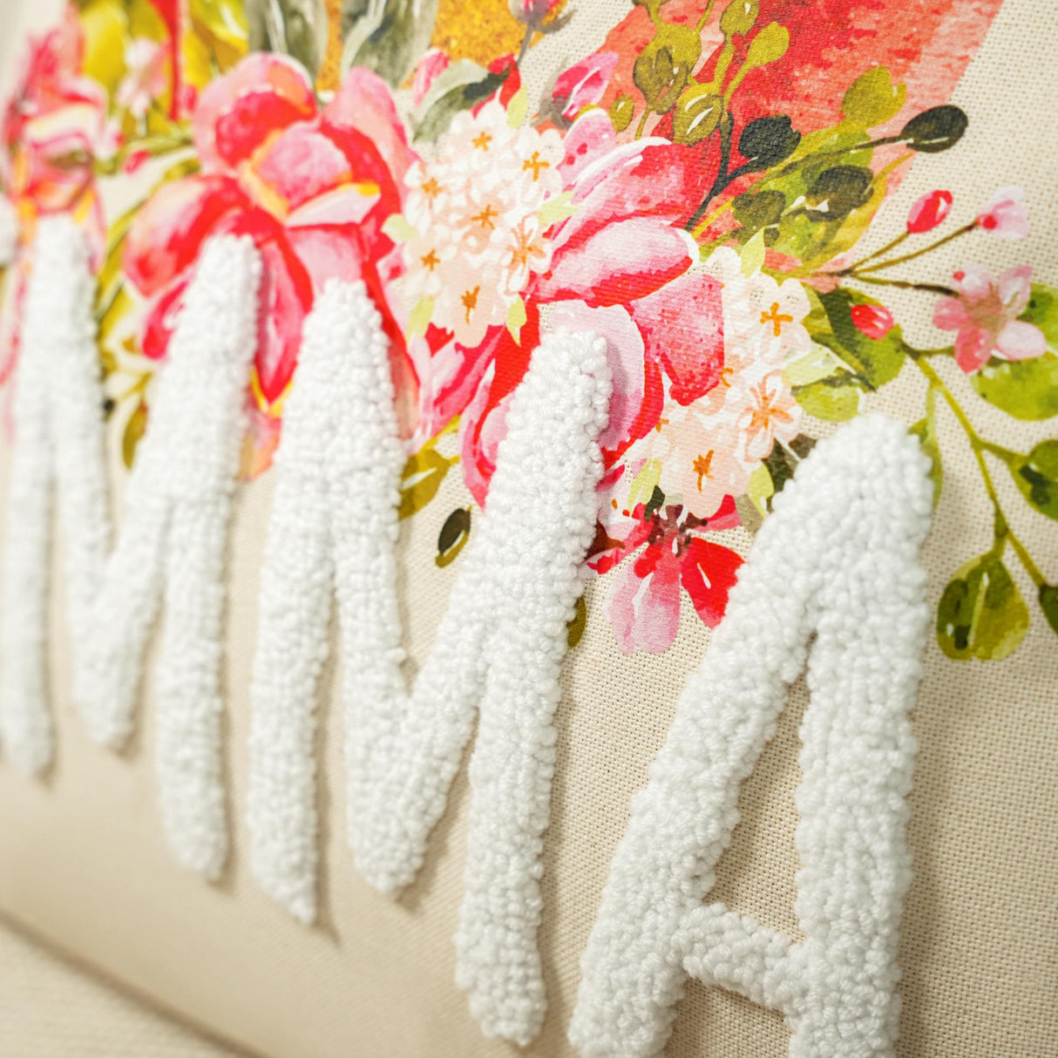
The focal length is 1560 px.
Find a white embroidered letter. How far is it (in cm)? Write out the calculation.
Location: (465, 647)
Edge pixels: (360, 288), (492, 1034)
Span in the image = √((492 - 360)² + (1034 - 288)²) = 758 px
True span ≈ 9.5 cm
Depth = focal length × true span / span in the image = 1560 × 9.5 / 758 = 19.6 cm
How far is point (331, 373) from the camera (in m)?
0.203
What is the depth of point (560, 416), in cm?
18.3
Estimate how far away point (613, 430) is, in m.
0.183
